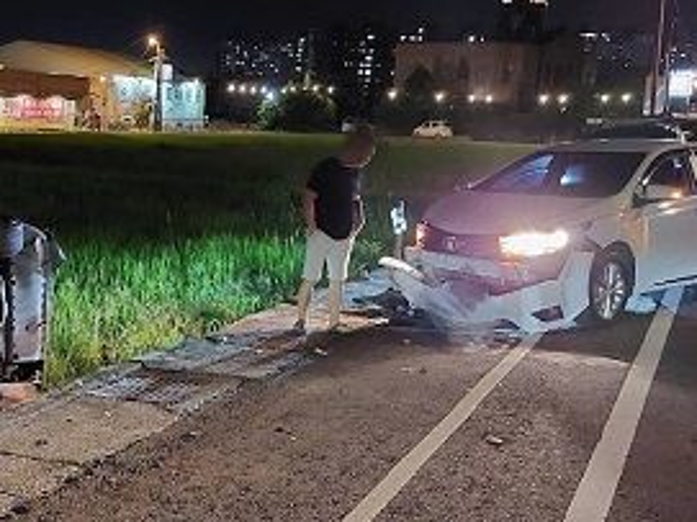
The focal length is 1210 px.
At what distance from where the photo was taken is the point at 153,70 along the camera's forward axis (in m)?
69.6

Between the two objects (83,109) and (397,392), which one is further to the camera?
(83,109)

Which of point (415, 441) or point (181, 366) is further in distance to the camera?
point (181, 366)

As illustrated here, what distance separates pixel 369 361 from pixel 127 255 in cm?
452

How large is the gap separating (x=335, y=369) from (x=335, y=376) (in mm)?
271

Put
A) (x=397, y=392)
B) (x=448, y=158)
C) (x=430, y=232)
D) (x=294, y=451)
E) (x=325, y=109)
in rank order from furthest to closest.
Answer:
(x=325, y=109) → (x=448, y=158) → (x=430, y=232) → (x=397, y=392) → (x=294, y=451)

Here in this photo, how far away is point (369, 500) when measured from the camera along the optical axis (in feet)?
19.8

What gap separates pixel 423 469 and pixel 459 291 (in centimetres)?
410

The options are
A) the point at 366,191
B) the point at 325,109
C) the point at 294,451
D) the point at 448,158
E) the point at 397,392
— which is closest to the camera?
the point at 294,451

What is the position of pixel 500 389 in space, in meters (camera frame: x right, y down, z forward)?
(1.04, 0.89, 8.51)

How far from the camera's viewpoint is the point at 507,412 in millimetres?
7863

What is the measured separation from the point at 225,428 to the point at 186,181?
20.2m

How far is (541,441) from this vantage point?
7.25 meters

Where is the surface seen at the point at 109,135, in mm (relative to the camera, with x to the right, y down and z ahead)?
(-10722, -5680, 53644)

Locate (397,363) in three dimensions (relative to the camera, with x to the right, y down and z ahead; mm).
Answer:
(364, 784, 9257)

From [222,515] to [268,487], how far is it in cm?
50

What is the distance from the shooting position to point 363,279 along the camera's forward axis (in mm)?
14063

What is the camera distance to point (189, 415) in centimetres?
748

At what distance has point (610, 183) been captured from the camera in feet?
37.3

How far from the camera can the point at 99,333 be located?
9549 mm

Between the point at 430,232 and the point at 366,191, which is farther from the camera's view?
the point at 366,191

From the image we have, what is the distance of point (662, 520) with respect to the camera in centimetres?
595

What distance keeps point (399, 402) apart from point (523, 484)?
1757 millimetres
